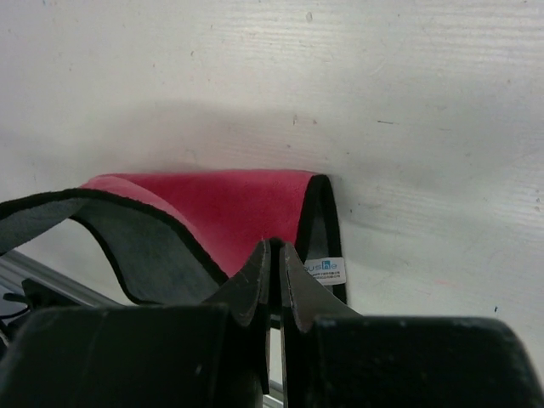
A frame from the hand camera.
the spot at x=34, y=39 observed depth: 34.6 centimeters
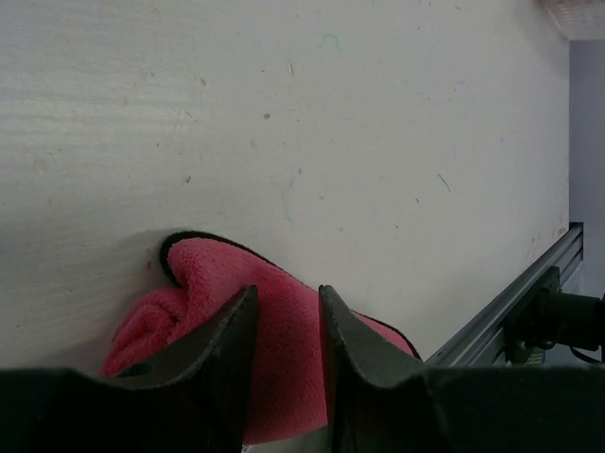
the spot at x=174, y=270 observed depth: 13.5 centimeters
